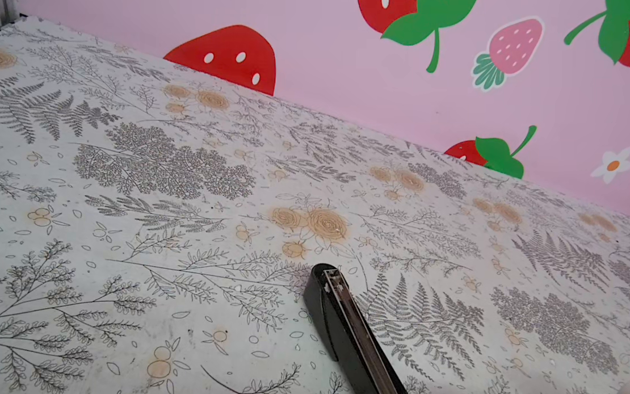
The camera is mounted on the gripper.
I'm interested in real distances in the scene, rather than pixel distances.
The point at (222,31) and the point at (29,20) are 8.9 inches apart.
Seen from the camera, the point at (274,351) lies at a depth of 9.6 inches.
Seen from the camera, the point at (308,35) lies at a depth of 21.9 inches.
In camera coordinates, the point at (32,205) has a depth of 10.8 inches.
